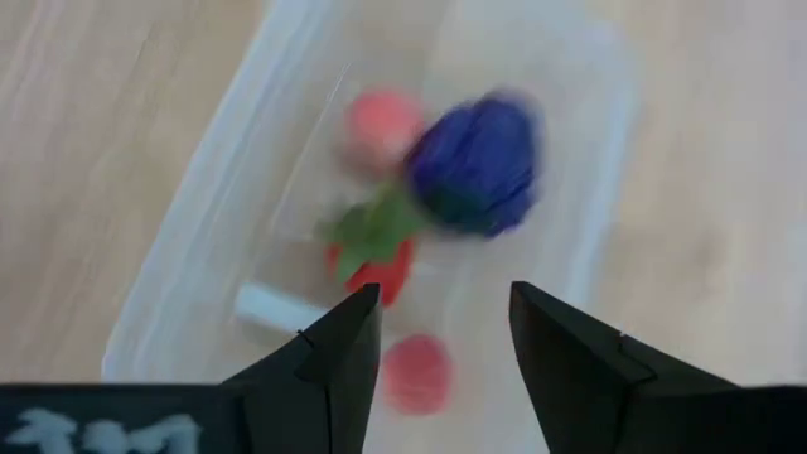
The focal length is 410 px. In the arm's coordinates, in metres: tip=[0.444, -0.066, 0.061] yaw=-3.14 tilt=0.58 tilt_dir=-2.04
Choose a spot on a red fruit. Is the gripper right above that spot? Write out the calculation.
Red fruit: pixel (391, 279)
Spot straight below the gripper: (385, 297)
Gap right in the picture ≈ -0.003 m
Gap up in the picture ≈ 0.007 m
Picture right, in the arm's axes = (cos(yaw), sin(yaw)) = (cos(-3.14), sin(-3.14)) = (-1.000, -0.002)
Picture up, in the arm's axes = (-sin(yaw), cos(yaw)) = (0.002, -1.000)
Move = gap right * picture right + gap up * picture up = -0.003 * (-1.000, -0.002) + 0.007 * (0.002, -1.000) = (0.003, -0.007) m
Goal = tip + move = (0.444, -0.066) + (0.003, -0.007) = (0.447, -0.073) m
Length of the move = sqrt(0.003^2 + (-0.007)^2) = 0.008 m
Lined up (within 0.02 m)? 0.008 < 0.02, so yes
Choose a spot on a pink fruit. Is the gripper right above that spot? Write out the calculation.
Pink fruit: pixel (416, 363)
Spot straight below the gripper: (385, 297)
Gap right in the picture ≈ 0.008 m
Gap up in the picture ≈ -0.024 m
Picture right, in the arm's axes = (cos(yaw), sin(yaw)) = (cos(-3.14), sin(-3.14)) = (-1.000, -0.002)
Picture up, in the arm's axes = (-sin(yaw), cos(yaw)) = (0.002, -1.000)
Move = gap right * picture right + gap up * picture up = 0.008 * (-1.000, -0.002) + (-0.024) * (0.002, -1.000) = (-0.008, 0.024) m
Goal = tip + move = (0.444, -0.066) + (-0.008, 0.024) = (0.436, -0.042) m
Length of the move = sqrt((-0.008)^2 + 0.024^2) = 0.025 m
Lined up (within 0.02 m)? 0.025 >= 0.02, so no
